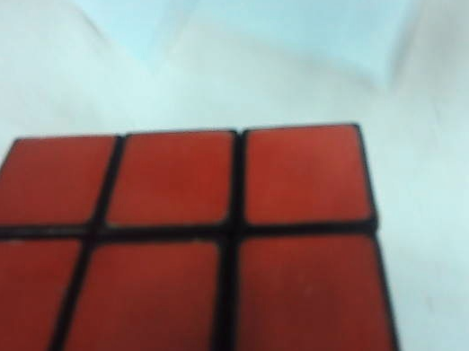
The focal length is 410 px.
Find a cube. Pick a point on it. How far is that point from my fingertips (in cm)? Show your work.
Where the fingertips would meet: pixel (222, 332), depth ~ 9.6 cm
Cube: pixel (174, 256), depth ~ 6.2 cm
Forward = object depth - fingertip depth = 6.2 - 9.6 = -3.4 cm
Right of the fingertips ~ -0.4 cm
Down from the fingertips ~ -2.5 cm
Total distance = sqrt(forward**2 + right**2 + down**2) = sqrt((-3.4)**2 + (-0.4)**2 + (-2.5)**2) = 4.2 cm
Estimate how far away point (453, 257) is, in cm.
17.3
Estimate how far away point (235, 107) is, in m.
0.175
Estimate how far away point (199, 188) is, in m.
0.070
